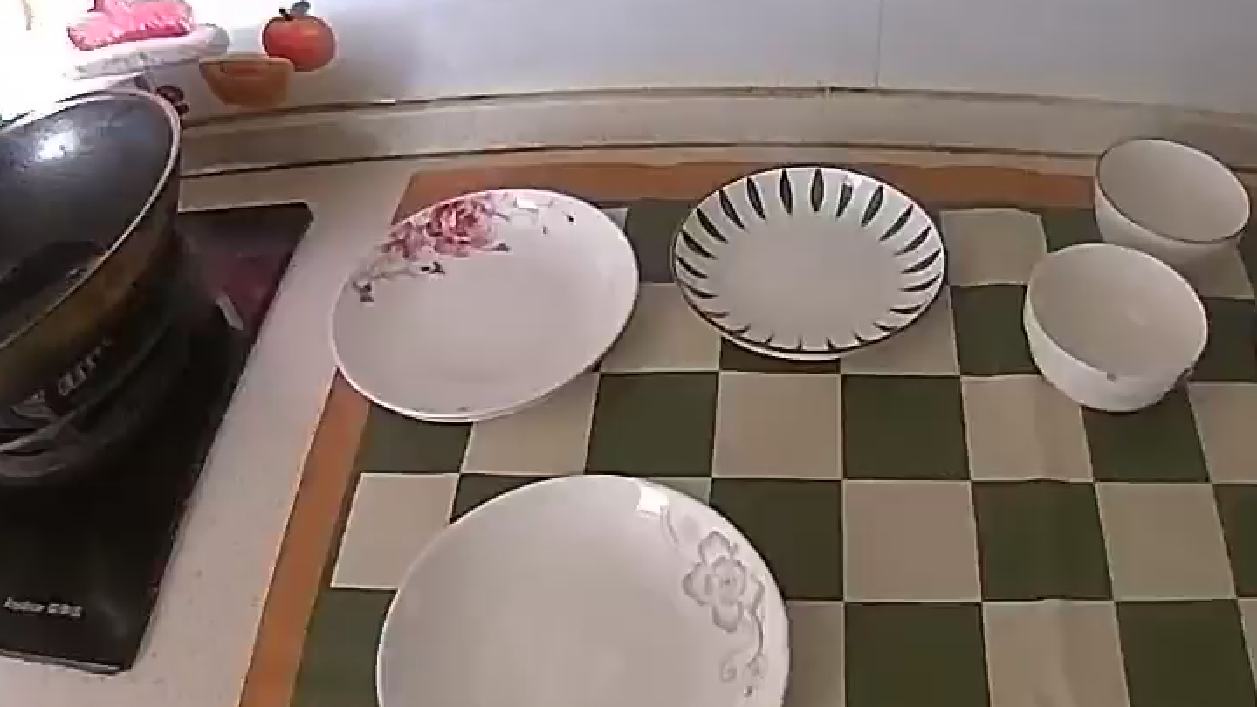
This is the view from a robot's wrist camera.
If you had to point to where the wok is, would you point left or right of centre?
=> left
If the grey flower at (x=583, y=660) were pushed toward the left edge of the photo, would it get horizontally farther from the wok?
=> no
